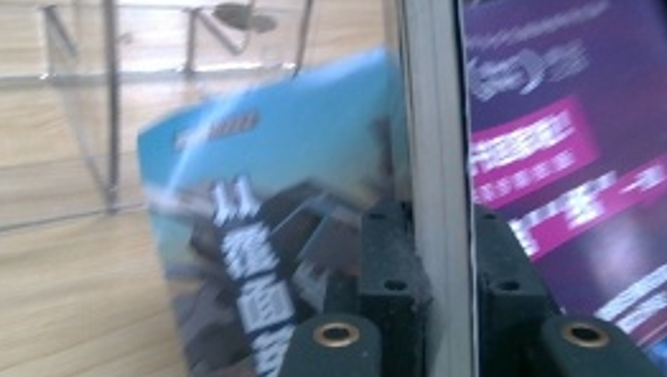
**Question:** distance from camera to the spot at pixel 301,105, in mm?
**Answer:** 169 mm.

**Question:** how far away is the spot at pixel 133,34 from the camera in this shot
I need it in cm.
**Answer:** 37.9 cm.

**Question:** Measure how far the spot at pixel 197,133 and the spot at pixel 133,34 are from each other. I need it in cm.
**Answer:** 24.6 cm.

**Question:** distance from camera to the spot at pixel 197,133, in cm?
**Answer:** 16.8 cm.

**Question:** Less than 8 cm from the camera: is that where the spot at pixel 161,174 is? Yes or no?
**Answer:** No.

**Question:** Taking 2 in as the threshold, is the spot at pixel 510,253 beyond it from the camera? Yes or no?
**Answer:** Yes.

